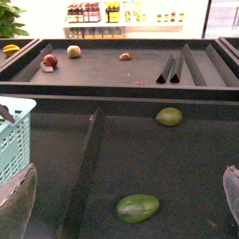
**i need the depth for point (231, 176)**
Point (231, 176) sits about 9.6 centimeters away.

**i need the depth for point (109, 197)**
Point (109, 197) sits about 58.2 centimeters away.

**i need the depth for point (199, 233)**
Point (199, 233) sits about 49.9 centimeters away.

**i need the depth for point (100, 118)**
Point (100, 118) sits about 83.2 centimeters away.

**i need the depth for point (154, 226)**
Point (154, 226) sits about 51.5 centimeters away.

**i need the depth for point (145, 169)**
Point (145, 169) sits about 66.7 centimeters away.

